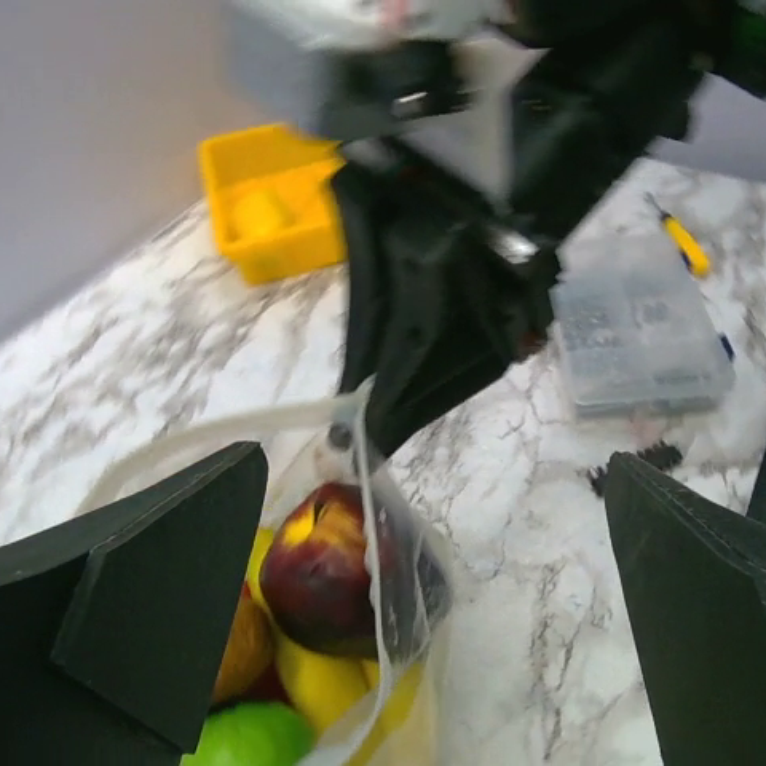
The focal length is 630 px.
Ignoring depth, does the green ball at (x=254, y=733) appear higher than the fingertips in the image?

no

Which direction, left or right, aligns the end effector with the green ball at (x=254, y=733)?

left

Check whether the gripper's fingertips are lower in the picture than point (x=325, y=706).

no

